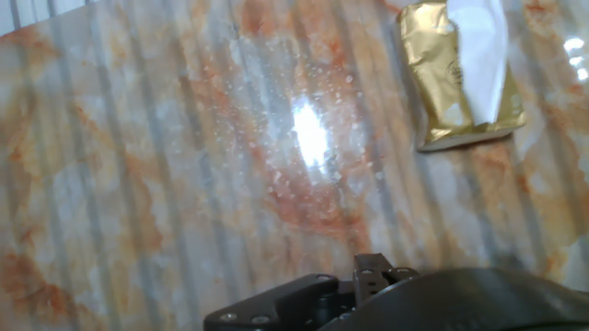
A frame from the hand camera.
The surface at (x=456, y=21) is 6 centimeters above the tabletop.
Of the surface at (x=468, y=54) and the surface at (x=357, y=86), the surface at (x=357, y=86) is lower.
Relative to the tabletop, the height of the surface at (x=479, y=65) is 7 centimeters.
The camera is 45 centimeters above the tabletop.
